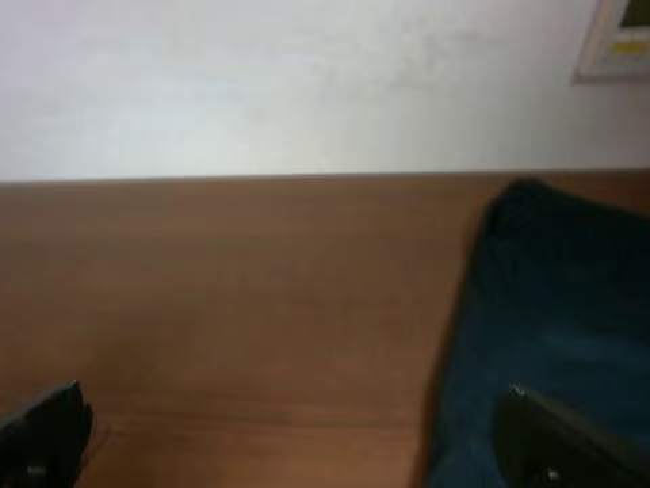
How far does the camera sit from the surface at (15, 76)? 570 millimeters
Is it more than 400 millimeters from the camera to the surface at (328, 180)? Yes or no? yes
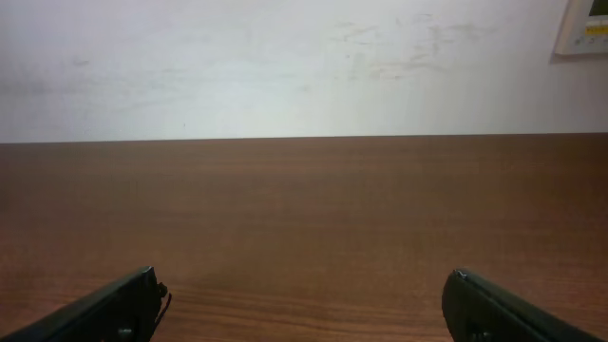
How far does the camera sit from the surface at (222, 226)? 406 millimeters
Is it more than 300 millimeters from the camera to the surface at (40, 58)? Yes or no? yes
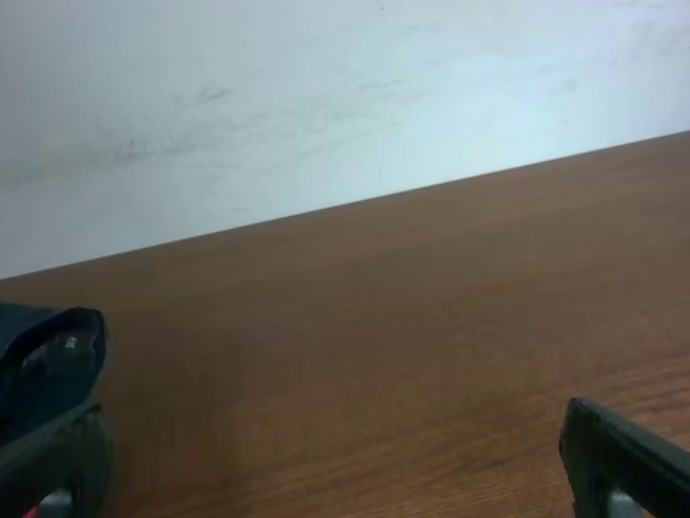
How far does the camera sit from the surface at (532, 243)? 472 millimeters
Is it more than 200 millimeters from the camera to the surface at (627, 308)? Yes or no? yes
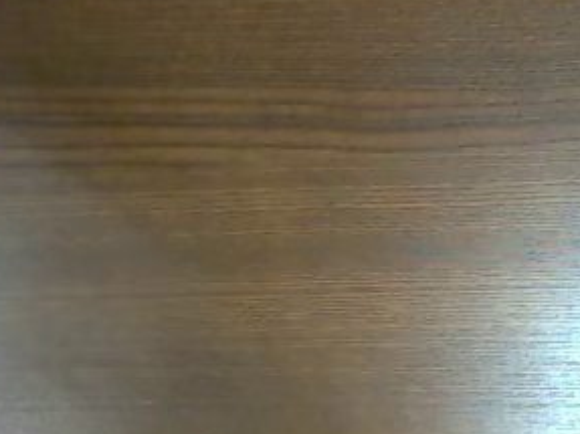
How far does the camera sit from the surface at (552, 47)? 286 millimeters
Is it more than 800 millimeters from the camera to the surface at (421, 317)? Yes or no? no
